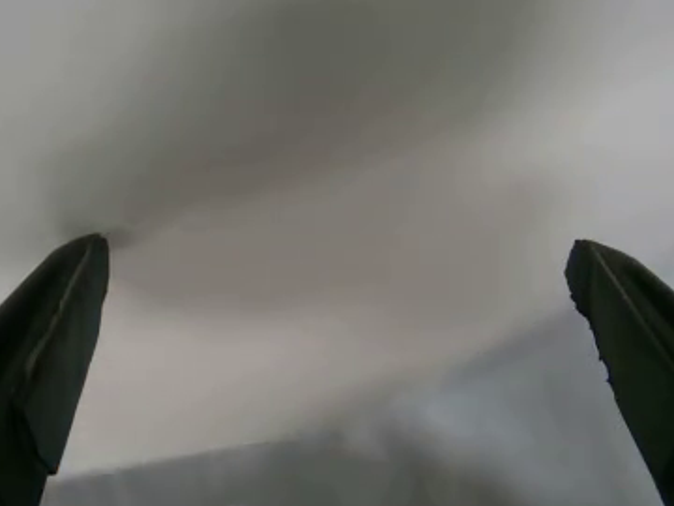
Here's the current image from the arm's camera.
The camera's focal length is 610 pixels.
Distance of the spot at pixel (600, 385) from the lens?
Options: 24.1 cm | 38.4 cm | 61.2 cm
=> 61.2 cm
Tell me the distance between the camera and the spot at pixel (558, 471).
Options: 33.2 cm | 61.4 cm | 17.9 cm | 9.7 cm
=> 61.4 cm
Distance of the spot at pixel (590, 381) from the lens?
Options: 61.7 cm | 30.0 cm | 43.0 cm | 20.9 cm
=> 61.7 cm
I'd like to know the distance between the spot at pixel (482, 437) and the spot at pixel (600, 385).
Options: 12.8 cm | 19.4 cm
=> 12.8 cm
